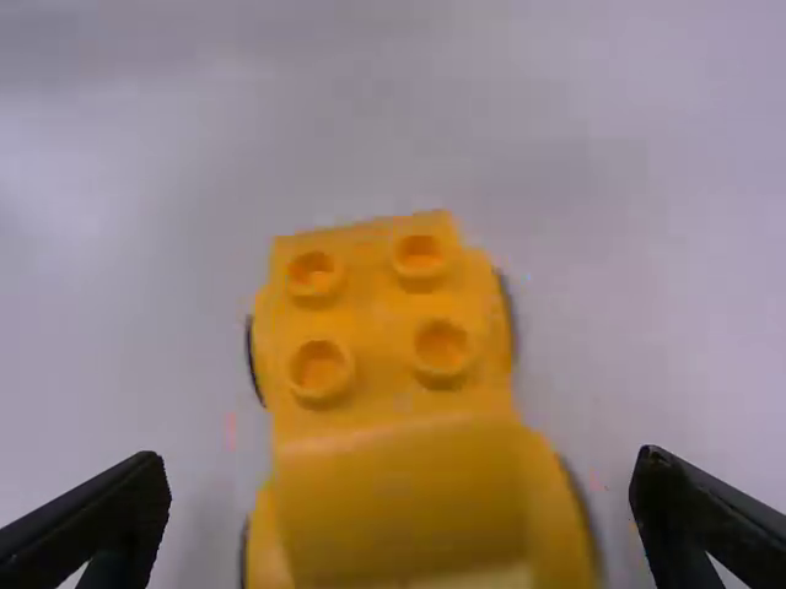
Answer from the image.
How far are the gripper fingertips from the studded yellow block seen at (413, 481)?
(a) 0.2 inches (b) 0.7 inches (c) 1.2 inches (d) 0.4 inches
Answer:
c
